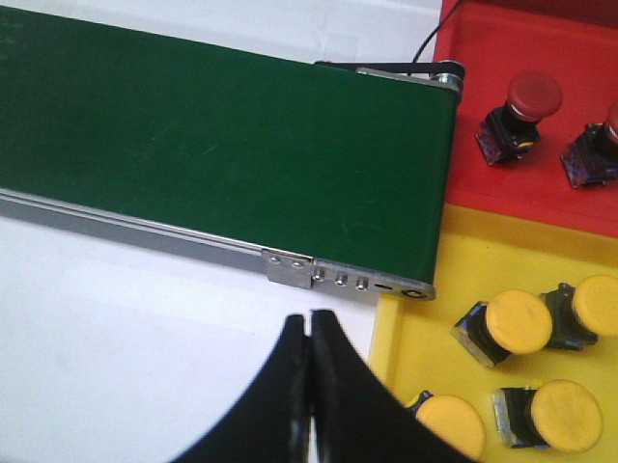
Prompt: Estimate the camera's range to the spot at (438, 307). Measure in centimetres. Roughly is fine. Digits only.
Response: 36

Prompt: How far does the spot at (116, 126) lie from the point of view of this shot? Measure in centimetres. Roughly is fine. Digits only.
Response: 34

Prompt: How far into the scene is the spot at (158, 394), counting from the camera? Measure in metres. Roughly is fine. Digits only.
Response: 0.34

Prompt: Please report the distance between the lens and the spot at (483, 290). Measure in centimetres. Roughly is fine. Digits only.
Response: 36

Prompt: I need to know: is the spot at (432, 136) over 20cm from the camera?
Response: yes

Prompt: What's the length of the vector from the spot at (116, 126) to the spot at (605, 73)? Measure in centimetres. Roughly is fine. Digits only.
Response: 43

